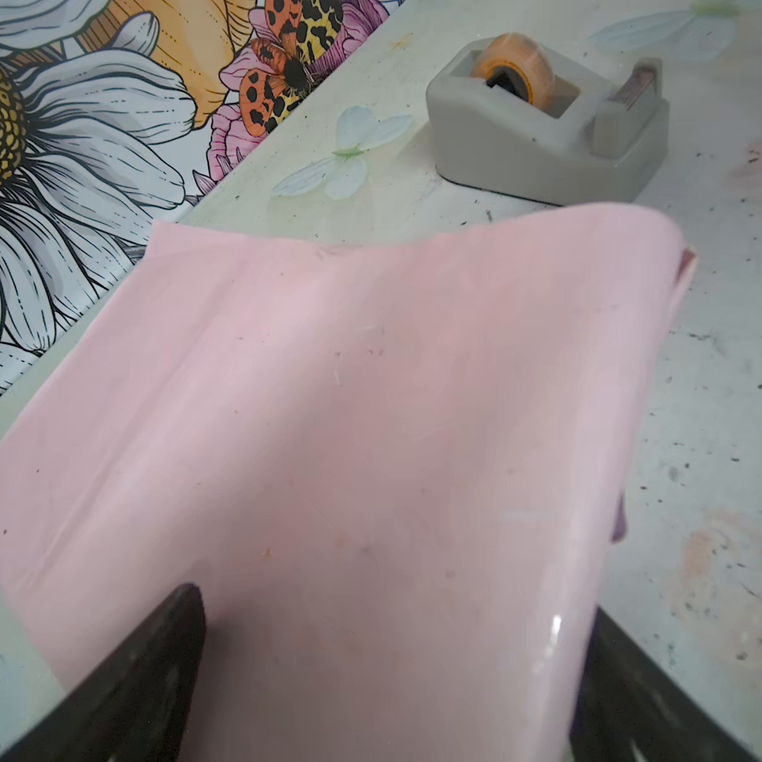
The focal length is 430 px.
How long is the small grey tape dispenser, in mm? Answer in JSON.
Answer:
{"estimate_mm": 121}
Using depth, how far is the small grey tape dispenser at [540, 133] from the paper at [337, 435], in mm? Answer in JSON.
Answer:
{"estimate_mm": 181}
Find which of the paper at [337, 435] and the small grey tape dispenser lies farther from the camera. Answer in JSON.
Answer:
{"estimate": "small grey tape dispenser"}
